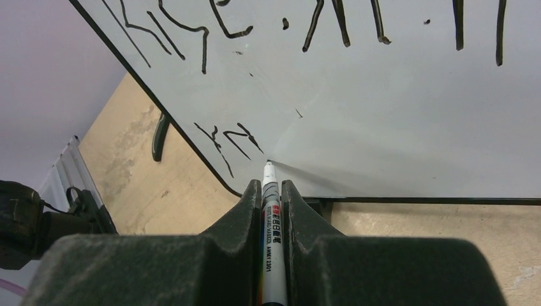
### Please tell me whether the spot at (2, 127) or the spot at (258, 224) is farther from the camera.
spot at (2, 127)

### How much greater is the camera distance to the spot at (208, 114) than to the spot at (406, 36)? Measure in m. Number only.
0.076

### Can you tell how far the spot at (261, 201) is from the camera? Measure in m. Number only.
0.130

